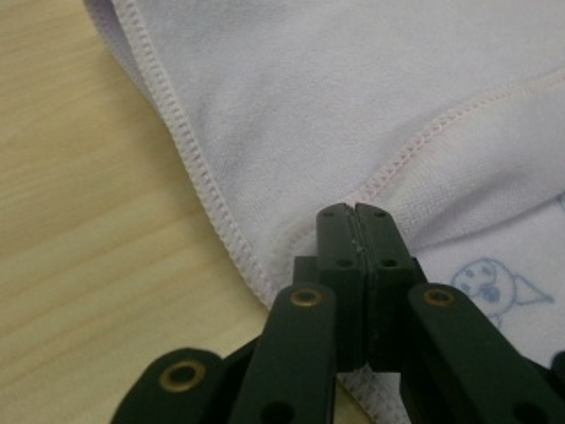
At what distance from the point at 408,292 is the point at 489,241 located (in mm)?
79

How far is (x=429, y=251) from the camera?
12.4 cm

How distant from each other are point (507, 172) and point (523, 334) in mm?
55

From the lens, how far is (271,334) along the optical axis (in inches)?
2.44

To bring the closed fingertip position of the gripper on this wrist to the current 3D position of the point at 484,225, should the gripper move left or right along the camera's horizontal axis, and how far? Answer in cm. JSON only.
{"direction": "right", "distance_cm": 5.3}

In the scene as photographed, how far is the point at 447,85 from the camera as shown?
157 millimetres

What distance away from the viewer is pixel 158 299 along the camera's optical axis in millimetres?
115

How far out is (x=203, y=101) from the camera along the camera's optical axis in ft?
0.42

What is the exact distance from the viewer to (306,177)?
125 millimetres

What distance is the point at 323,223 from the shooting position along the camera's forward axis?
0.10 m

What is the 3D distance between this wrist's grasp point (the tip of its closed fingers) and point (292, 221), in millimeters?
17

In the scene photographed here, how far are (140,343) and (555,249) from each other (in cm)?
14.5

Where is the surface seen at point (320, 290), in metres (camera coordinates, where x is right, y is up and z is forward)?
(0.007, -0.015, 0.073)

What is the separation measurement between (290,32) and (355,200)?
0.278 ft

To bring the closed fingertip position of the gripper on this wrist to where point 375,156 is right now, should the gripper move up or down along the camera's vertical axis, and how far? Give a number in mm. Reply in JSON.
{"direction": "up", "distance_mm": 27}

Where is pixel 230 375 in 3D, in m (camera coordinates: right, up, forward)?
(-0.008, -0.026, 0.063)

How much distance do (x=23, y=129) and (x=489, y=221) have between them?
0.559 ft

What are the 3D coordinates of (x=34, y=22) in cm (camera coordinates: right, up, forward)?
(-10.8, 8.3, 17.6)

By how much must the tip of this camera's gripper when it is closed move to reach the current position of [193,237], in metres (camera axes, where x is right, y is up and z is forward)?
(-0.047, -0.001, 0.011)

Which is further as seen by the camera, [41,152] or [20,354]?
[41,152]

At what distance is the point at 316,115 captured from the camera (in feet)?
0.46

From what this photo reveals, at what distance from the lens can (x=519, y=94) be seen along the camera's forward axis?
0.503 ft

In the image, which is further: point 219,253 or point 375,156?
point 375,156

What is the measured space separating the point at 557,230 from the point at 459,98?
0.215ft
